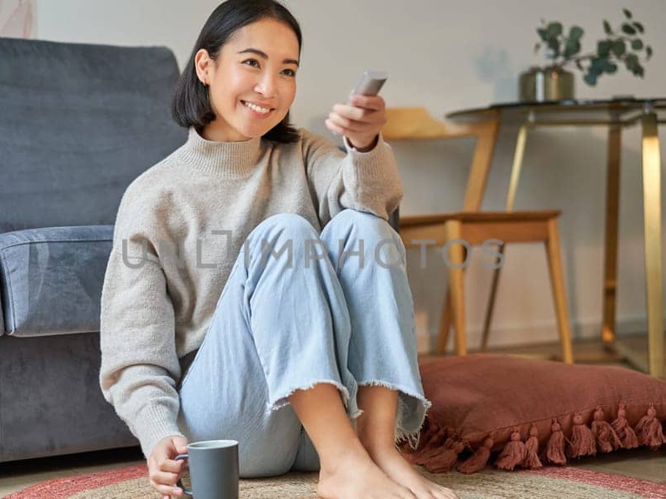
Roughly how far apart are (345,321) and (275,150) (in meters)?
0.34

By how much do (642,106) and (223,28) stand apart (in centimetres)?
163

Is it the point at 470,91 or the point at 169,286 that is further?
the point at 470,91

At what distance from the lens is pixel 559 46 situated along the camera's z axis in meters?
3.23

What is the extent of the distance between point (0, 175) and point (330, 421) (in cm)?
112

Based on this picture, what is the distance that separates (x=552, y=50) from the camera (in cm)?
347

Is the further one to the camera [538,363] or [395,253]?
[538,363]

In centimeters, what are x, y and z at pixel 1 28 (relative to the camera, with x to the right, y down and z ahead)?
(-86, -57, 284)

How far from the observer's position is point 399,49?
10.9ft

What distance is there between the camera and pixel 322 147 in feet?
5.22

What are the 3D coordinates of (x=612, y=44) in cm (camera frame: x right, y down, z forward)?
(79, -58, 316)

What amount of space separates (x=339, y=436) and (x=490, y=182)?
90.0 inches

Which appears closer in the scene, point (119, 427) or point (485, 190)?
point (119, 427)

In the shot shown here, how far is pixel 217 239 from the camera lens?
1485mm

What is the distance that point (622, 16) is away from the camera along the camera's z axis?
378 cm

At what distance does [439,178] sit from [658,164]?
0.78 m

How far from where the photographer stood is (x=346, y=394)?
1316mm

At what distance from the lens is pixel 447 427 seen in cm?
173

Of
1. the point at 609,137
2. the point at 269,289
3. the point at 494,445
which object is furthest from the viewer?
the point at 609,137

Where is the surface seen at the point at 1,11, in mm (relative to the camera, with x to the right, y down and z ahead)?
(-860, -618, 2844)

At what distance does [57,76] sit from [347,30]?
1125 millimetres

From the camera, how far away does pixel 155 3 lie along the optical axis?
9.61 ft

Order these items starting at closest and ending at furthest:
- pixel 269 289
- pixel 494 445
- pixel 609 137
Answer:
pixel 269 289 → pixel 494 445 → pixel 609 137
